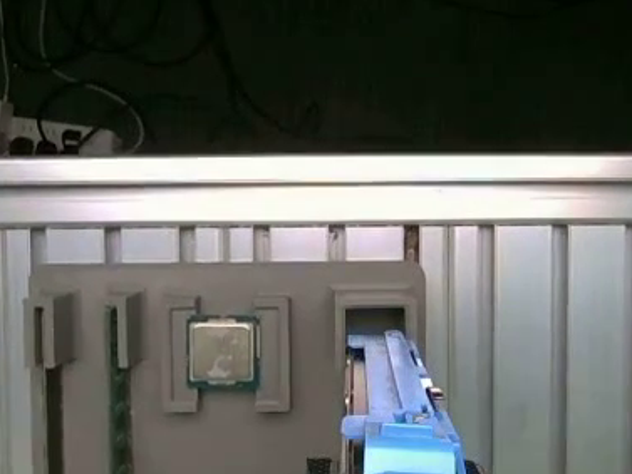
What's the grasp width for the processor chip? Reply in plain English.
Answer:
Probably around 33 mm.
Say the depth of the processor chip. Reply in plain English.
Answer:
About 333 mm from the camera.
